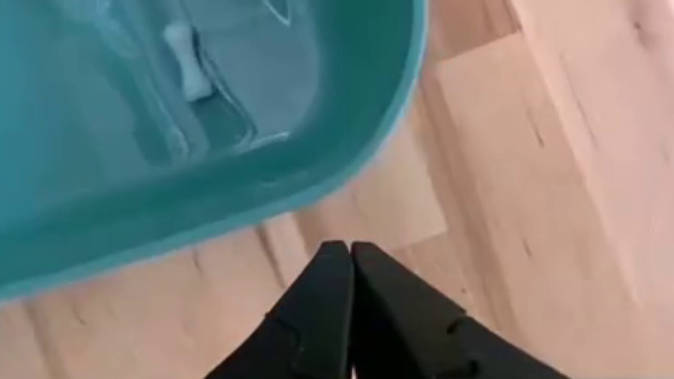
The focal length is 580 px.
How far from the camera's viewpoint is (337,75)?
0.176m

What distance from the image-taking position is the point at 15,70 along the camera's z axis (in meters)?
0.181

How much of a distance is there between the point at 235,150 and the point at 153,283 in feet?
0.170

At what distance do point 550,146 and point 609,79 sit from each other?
2.8 centimetres

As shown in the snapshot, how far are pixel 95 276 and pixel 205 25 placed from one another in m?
0.090

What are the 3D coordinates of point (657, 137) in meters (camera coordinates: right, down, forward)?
(0.099, -0.016, 0.183)

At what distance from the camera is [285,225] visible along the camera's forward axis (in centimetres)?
18.5

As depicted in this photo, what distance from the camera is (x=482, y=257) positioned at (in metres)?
0.185

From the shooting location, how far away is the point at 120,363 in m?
0.187

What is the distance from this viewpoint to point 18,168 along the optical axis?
0.595ft

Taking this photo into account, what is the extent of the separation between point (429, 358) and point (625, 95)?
150mm

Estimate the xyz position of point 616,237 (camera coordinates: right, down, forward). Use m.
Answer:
(0.086, 0.015, 0.184)

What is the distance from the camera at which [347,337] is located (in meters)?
0.070

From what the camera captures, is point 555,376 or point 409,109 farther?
point 409,109

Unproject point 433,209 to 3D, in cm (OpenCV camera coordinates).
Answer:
(3.0, 0.6, 18.5)

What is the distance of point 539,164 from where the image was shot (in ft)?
0.603

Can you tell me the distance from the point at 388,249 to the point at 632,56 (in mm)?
97

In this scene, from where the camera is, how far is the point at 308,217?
0.185 m

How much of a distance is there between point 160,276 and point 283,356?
0.134 metres

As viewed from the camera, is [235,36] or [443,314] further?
[235,36]
